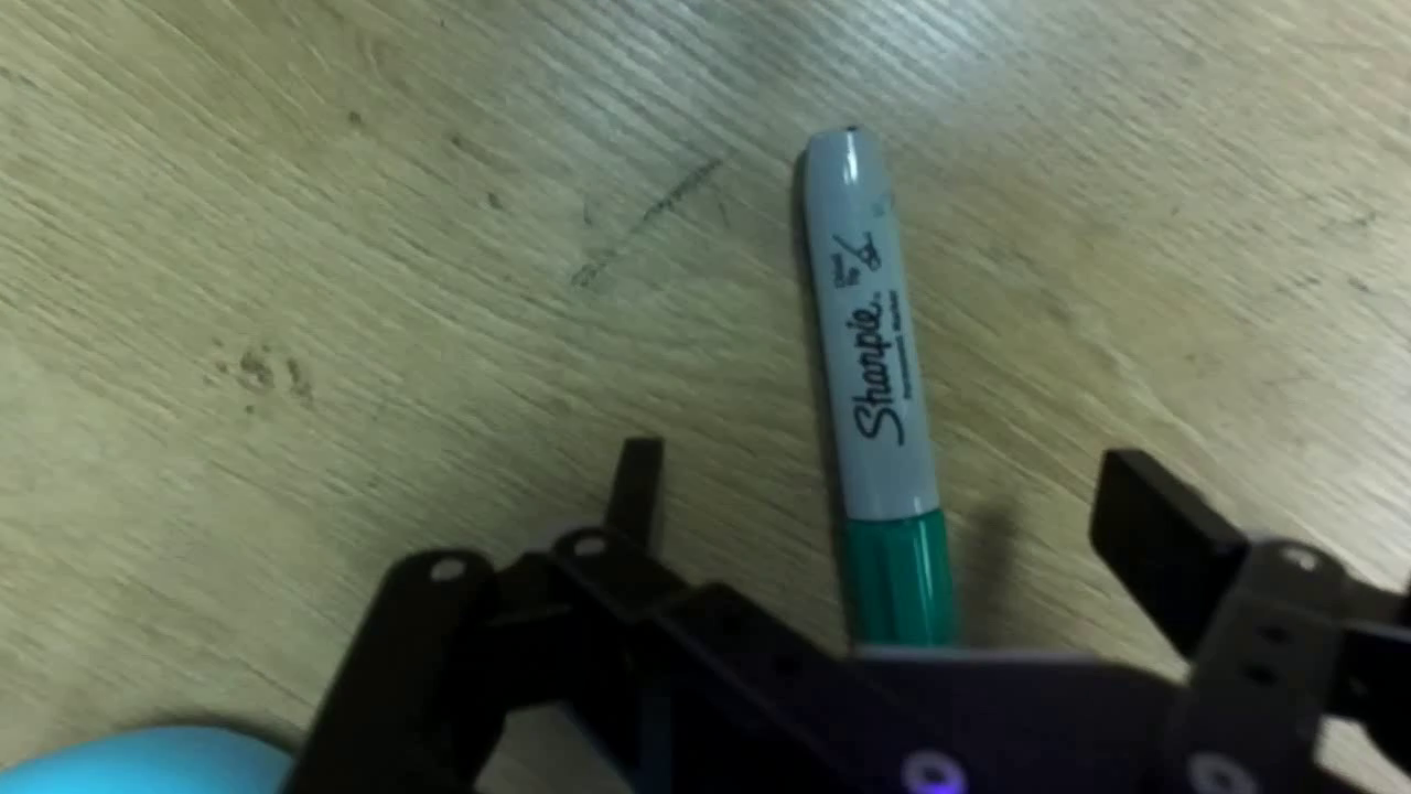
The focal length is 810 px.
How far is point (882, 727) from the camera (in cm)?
7.4
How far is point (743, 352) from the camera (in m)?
0.185
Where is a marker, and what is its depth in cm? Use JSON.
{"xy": [875, 352], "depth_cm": 17.1}
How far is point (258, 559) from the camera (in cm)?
18.9
